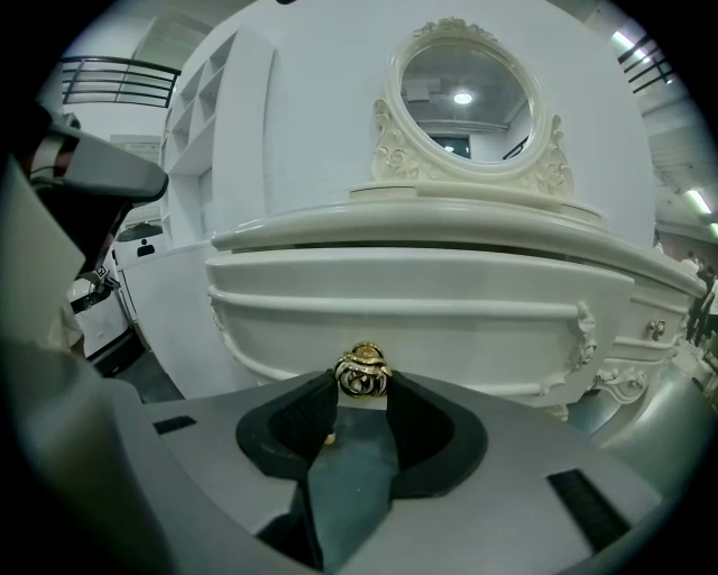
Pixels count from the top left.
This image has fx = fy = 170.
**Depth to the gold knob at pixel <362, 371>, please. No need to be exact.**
About 9cm.

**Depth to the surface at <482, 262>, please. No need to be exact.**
About 8cm.

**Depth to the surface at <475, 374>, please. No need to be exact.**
About 10cm.

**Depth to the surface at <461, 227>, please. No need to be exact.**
About 11cm.

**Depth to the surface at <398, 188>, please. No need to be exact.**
About 36cm.

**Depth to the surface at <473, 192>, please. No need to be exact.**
About 32cm.

